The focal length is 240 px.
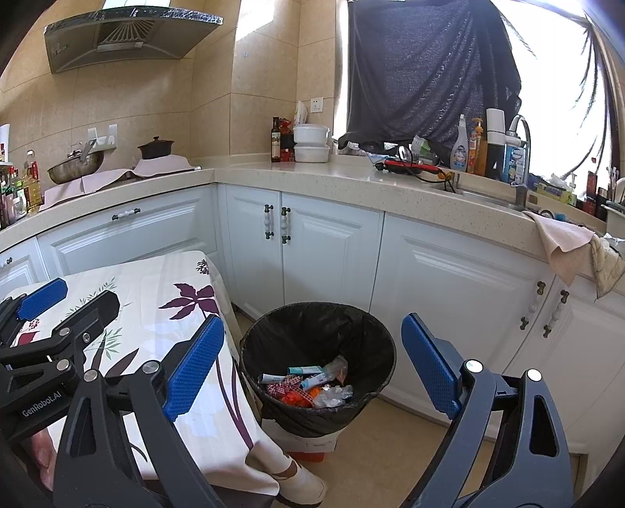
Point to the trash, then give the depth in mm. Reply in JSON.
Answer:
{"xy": [309, 385], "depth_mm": 436}

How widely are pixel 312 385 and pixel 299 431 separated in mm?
114

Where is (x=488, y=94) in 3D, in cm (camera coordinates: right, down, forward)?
(78.1, -70.7, 68.6)

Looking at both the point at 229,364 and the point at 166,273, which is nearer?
the point at 229,364

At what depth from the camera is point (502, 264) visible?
38.8 cm

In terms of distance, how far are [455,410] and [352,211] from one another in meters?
0.57

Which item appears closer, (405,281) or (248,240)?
(405,281)

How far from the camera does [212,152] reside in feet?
3.65

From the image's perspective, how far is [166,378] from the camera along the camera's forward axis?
0.07 m

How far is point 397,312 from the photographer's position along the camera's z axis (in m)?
0.60

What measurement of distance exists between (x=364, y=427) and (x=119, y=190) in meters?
1.19

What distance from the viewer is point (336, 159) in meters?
1.18

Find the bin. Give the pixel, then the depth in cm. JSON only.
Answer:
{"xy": [375, 344], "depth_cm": 44.5}

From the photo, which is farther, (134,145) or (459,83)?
(134,145)

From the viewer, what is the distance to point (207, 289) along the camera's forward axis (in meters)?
0.42

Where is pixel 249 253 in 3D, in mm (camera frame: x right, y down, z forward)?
(-262, 6, 957)

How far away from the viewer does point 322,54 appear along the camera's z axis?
3.325 ft

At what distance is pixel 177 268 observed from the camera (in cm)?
48.7

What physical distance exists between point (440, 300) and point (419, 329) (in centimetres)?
49.4
